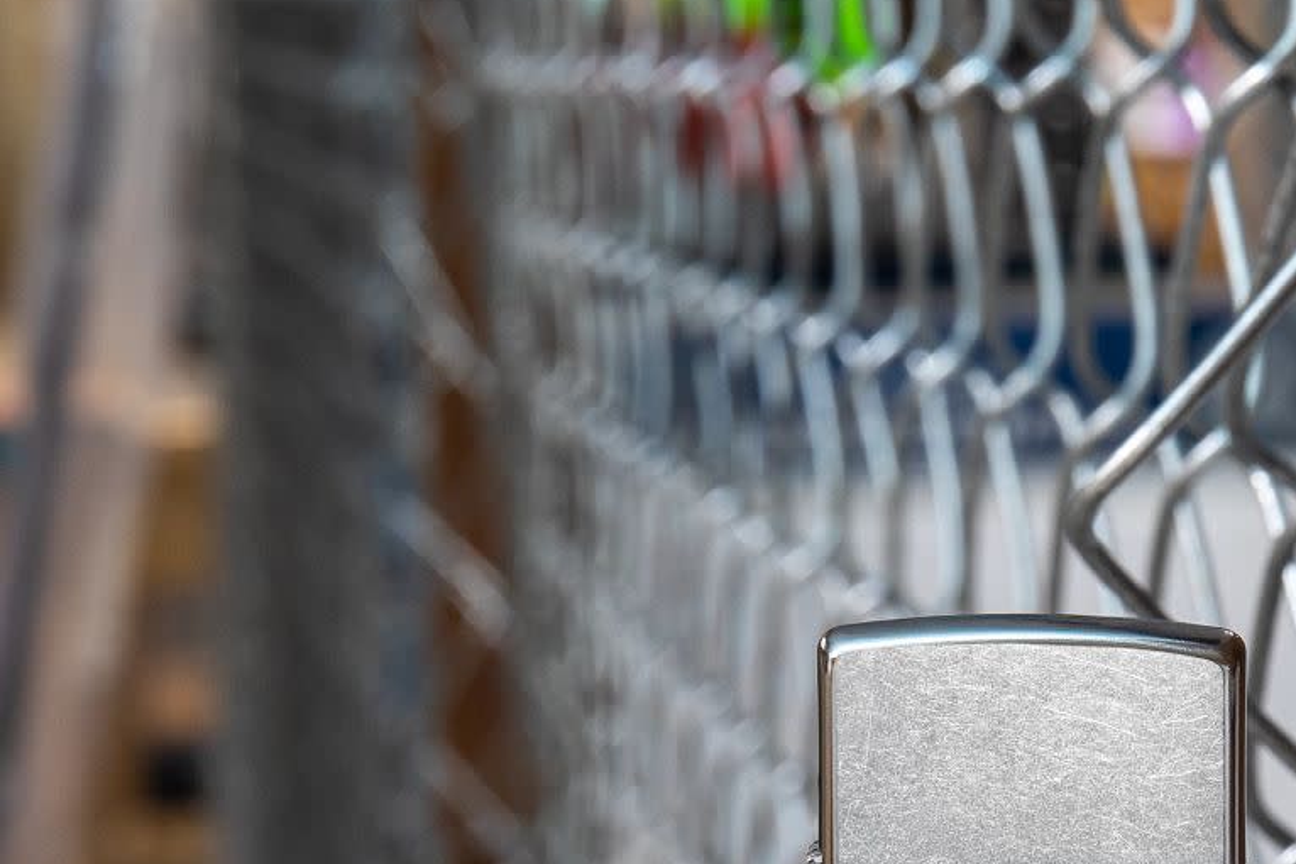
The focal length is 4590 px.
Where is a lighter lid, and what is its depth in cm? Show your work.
Pixel: (1031, 749)
Opposite edges: (819, 741), (1241, 754)
Apparent span = sqrt((1241 - 819)^2 + (754 - 741)^2) = 422 px
Real span ≈ 3.8 cm
Depth = focal length * real span / apparent span = 4590 * 3.8 / 422 = 41.3 cm
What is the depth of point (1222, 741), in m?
0.41
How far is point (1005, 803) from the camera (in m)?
0.42
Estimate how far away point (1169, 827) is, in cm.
41.6
